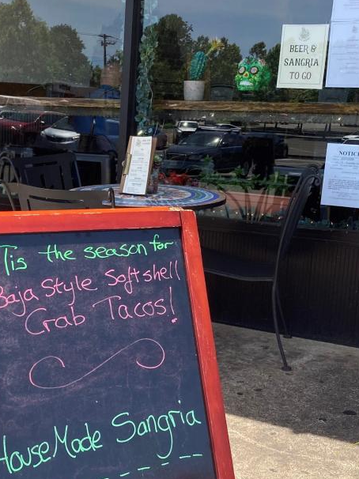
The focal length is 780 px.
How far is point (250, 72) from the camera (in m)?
4.848
